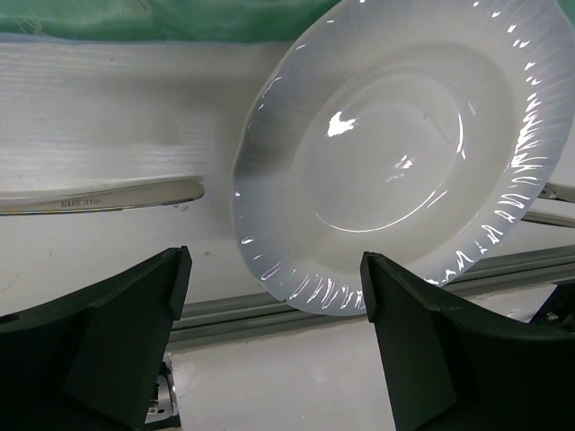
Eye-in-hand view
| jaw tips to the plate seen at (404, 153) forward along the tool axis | 10 cm |
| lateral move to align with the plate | right by 8 cm |
